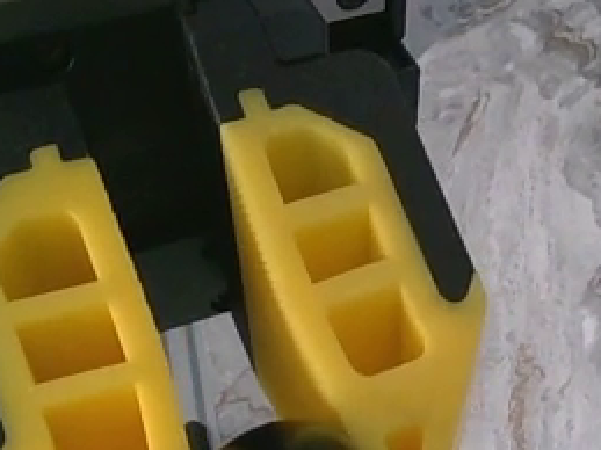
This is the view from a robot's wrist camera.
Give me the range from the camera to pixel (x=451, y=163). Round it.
~59 cm
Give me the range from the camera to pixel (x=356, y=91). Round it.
~13 cm
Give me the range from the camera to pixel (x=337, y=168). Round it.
~12 cm
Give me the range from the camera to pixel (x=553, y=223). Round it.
~49 cm
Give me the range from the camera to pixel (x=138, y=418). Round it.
~11 cm
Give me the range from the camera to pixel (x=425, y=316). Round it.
~11 cm
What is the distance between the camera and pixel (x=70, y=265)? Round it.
~12 cm
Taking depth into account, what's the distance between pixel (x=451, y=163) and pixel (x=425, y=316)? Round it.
~49 cm
